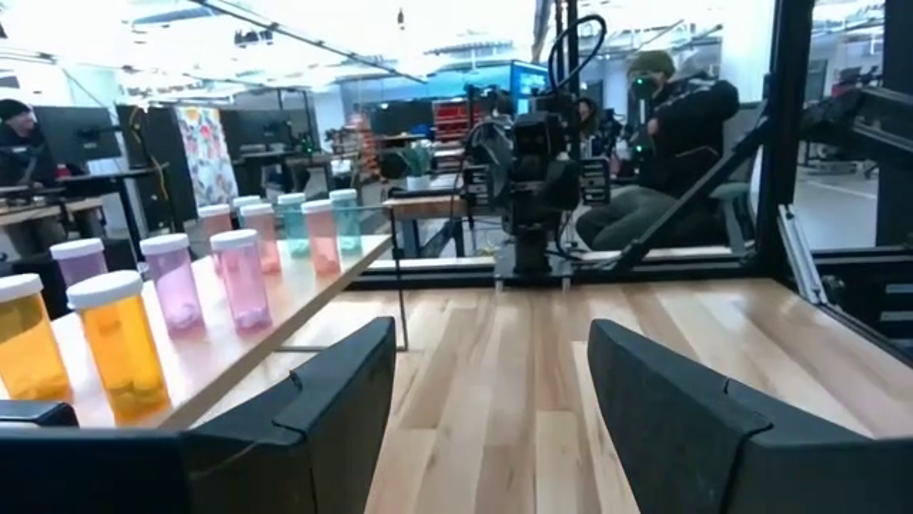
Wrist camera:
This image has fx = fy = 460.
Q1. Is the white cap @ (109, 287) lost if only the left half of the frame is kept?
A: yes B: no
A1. B

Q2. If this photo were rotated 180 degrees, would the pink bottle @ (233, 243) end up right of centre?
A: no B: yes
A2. B

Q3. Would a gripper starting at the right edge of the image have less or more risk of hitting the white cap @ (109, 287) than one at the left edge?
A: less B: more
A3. A

